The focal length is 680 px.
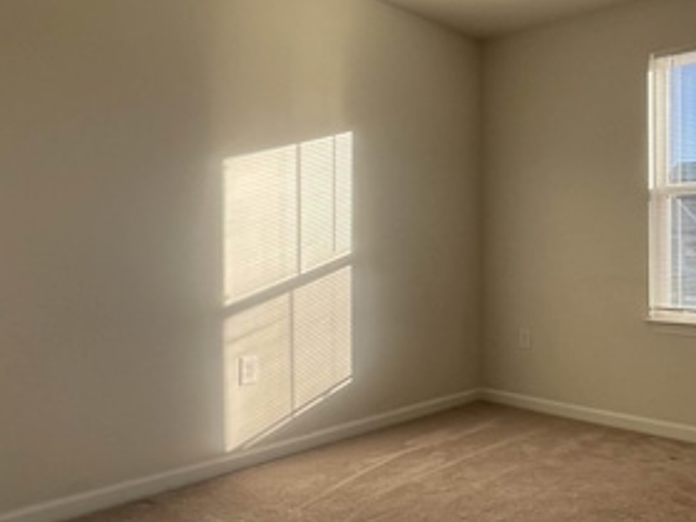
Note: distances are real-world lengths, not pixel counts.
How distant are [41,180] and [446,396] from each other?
2.60m

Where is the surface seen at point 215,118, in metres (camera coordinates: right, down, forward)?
(-0.56, -0.64, 3.08)

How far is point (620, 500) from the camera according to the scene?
2.60 m

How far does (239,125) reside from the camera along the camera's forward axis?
3166 millimetres

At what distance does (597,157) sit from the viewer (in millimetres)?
3708

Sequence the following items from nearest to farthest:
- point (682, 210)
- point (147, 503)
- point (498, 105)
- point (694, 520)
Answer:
1. point (694, 520)
2. point (147, 503)
3. point (682, 210)
4. point (498, 105)

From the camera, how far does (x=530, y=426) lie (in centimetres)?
373

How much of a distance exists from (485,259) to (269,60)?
6.37 feet

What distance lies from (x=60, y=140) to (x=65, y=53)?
330mm

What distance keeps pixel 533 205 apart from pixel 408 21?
1.34 meters

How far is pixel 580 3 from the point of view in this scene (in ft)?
11.9

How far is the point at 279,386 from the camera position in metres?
3.35

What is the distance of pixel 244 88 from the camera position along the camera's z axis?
3183 mm

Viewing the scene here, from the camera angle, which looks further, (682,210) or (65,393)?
(682,210)

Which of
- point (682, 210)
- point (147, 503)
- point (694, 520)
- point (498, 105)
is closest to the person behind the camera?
point (694, 520)

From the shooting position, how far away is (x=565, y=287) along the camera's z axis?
3897 mm

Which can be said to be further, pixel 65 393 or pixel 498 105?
pixel 498 105

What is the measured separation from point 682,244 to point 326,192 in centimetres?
192

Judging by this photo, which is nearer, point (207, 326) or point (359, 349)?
point (207, 326)

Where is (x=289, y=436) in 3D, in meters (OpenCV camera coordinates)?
(-0.26, 0.85, 3.41)

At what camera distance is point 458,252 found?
4.25 m

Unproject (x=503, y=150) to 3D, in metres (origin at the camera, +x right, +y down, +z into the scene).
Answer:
(1.02, -0.72, 4.23)

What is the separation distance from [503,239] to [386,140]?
105cm
